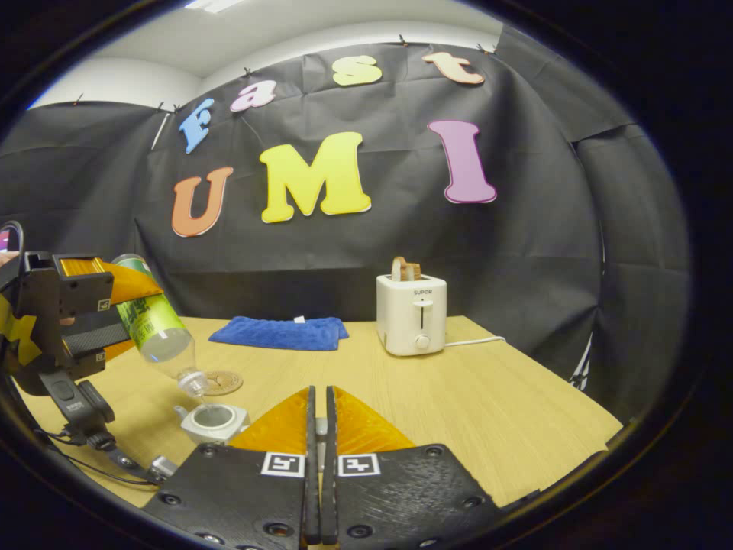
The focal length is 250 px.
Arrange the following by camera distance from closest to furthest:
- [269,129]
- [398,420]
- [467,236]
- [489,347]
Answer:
[398,420] → [489,347] → [467,236] → [269,129]

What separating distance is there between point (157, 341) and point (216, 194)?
885 millimetres

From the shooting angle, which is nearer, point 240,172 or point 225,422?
point 225,422

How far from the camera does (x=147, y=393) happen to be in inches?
9.79

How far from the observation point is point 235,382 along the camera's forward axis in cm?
34.6

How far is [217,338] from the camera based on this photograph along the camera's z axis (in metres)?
0.560

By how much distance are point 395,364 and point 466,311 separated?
0.382m

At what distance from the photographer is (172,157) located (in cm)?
87.7

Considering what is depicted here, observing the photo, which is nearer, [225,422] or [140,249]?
[225,422]

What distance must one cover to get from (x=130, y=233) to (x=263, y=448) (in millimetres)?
1448

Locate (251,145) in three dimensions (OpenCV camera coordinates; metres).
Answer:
(-0.414, -0.598, 0.796)

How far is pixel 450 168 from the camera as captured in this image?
64.1 cm

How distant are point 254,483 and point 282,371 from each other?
409 millimetres

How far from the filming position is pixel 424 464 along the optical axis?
0.059 meters

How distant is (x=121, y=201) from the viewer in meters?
0.774

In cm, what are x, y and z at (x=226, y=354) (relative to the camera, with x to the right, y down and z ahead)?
(-30.8, 19.9, 47.1)

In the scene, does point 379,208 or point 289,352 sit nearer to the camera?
point 289,352

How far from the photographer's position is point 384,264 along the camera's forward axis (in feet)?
2.380

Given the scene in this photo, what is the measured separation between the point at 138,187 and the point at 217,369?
1.322m

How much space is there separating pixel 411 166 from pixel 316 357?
638 mm

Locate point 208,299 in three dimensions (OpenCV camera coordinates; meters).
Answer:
(-0.601, 0.097, 0.821)

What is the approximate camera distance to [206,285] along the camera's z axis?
815mm

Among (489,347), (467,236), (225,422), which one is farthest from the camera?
(467,236)
